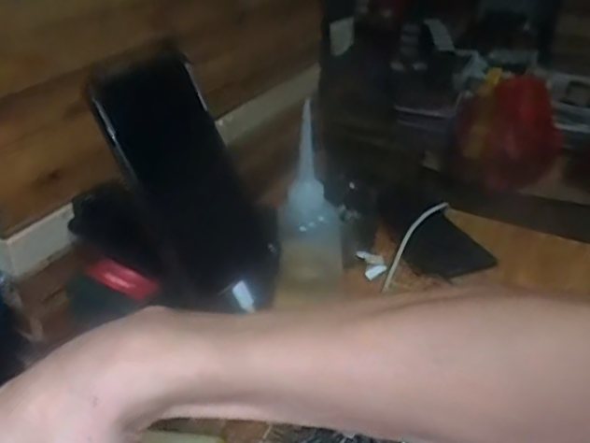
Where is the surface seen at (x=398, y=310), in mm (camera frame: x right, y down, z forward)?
(44, 38, 270)

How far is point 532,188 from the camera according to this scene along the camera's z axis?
1.860 m

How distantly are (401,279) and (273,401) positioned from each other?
35.6 centimetres

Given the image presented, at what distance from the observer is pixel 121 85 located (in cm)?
36.0

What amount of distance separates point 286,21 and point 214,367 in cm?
46.9

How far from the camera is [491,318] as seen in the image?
10.24 inches

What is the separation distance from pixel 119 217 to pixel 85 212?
29 mm

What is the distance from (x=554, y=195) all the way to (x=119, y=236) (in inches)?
66.11

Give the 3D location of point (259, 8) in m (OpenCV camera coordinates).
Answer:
(-0.035, -0.205, 0.609)

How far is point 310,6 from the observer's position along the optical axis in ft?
2.186

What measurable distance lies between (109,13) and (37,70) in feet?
0.232

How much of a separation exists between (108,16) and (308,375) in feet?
0.968

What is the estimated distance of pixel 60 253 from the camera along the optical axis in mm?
445

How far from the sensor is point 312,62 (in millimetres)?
705

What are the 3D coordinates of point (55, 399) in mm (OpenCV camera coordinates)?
(-100, 74, 263)

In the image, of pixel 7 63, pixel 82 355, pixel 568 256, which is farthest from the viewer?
pixel 568 256

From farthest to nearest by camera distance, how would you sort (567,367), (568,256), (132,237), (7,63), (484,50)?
(484,50)
(568,256)
(132,237)
(7,63)
(567,367)

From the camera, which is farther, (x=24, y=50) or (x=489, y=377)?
(x=24, y=50)

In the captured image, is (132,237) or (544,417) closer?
(544,417)

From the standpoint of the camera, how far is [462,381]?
249 mm

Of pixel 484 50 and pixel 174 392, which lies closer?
pixel 174 392

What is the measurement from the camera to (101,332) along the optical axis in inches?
10.98

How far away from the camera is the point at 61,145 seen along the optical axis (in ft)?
1.399
